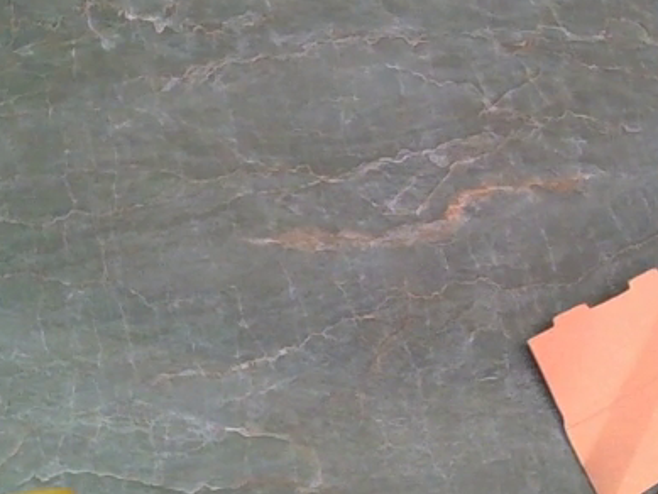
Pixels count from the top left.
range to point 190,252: 28.2 cm
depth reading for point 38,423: 24.7 cm
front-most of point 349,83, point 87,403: point 87,403
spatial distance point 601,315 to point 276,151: 17.2 cm
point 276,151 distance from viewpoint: 30.8 cm
